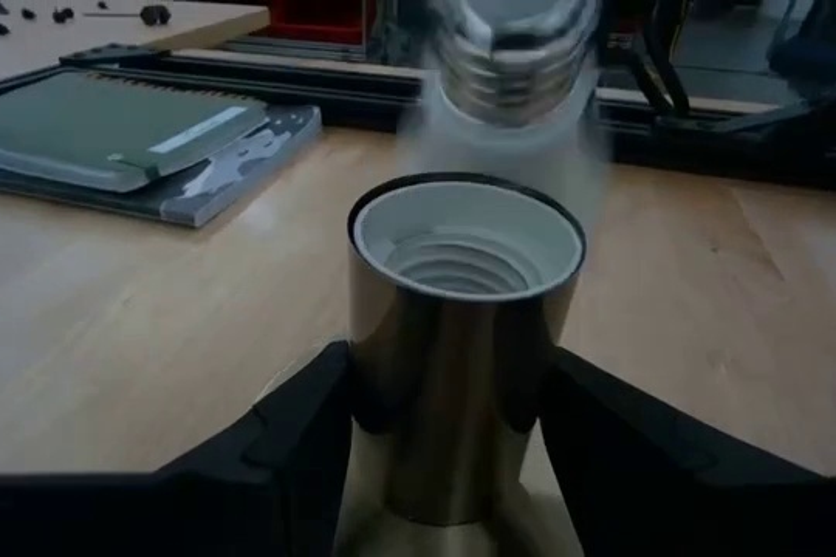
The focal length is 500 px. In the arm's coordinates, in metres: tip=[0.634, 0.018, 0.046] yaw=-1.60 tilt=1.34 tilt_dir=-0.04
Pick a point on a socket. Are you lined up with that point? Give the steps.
Socket: at (466, 334)
Spot straight below the gripper: (445, 369)
Gap right in the image ≈ -0.001 m
Gap up in the image ≈ -0.020 m, ignoring height (the point only appears above the landing spot because of the viewpoint)
Image right, in the arm's axes = (cos(yaw), sin(yaw)) = (cos(-1.60), sin(-1.60)) = (-0.029, -1.000)
Image up, in the arm's axes = (-sin(yaw), cos(yaw)) = (1.000, -0.029)
Move = gap right · image right + gap up · image up = -0.001 · (-0.029, -1.000) + (-0.020) · (1.000, -0.029) = (-0.020, 0.002) m
New position = tip + move = (0.634, 0.018) + (-0.020, 0.002) = (0.614, 0.020) m
Length of the move = √((-0.020)² + 0.002²) = 0.02010 m
Lined up (within 0.02 m)? 0.02010 ≥ 0.02, so no
